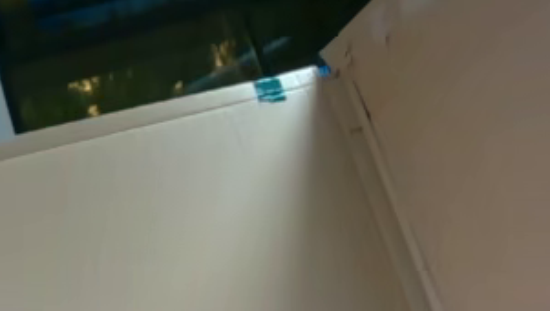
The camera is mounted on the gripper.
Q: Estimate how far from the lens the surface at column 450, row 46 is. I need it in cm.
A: 81.3 cm.
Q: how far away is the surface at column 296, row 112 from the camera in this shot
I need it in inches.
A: 40.4 in.
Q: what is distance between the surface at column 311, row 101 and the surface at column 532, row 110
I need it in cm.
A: 38.4 cm.
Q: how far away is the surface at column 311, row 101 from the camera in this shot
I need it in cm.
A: 104.0 cm.
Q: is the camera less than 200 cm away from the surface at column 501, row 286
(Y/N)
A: Y.
